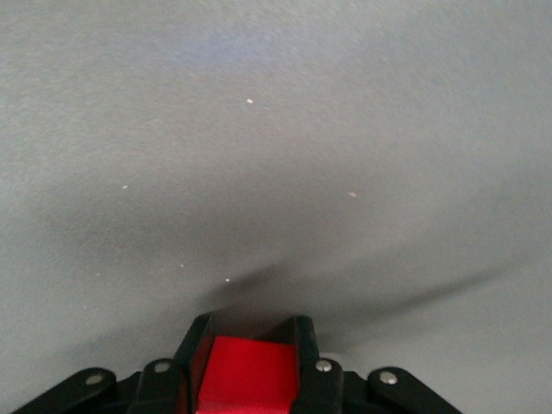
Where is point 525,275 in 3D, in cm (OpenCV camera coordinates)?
(10.3, 2.8, 15.1)

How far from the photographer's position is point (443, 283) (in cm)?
15.0

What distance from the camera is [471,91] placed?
0.421 feet

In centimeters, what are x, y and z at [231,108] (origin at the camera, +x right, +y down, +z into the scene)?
(-1.5, -3.4, 12.6)

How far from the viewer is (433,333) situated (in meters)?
0.16

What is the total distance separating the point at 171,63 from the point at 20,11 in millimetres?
49

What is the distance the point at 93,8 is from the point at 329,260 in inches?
4.67

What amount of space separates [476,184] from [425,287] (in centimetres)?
4.5

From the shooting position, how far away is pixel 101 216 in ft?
0.44

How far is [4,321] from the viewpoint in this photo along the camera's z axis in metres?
0.14

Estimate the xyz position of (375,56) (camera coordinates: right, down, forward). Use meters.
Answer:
(0.033, -0.050, 0.124)

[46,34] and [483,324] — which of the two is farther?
[483,324]

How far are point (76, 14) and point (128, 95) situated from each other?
0.03 meters

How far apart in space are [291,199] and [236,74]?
0.05 metres

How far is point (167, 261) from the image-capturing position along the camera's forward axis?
141mm

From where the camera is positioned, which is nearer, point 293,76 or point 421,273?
point 293,76

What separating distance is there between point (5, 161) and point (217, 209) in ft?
0.25

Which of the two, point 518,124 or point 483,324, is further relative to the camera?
point 483,324

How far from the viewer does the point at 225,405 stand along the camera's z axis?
0.388ft

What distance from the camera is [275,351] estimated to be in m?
0.14

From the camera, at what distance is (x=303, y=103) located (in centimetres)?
12.7
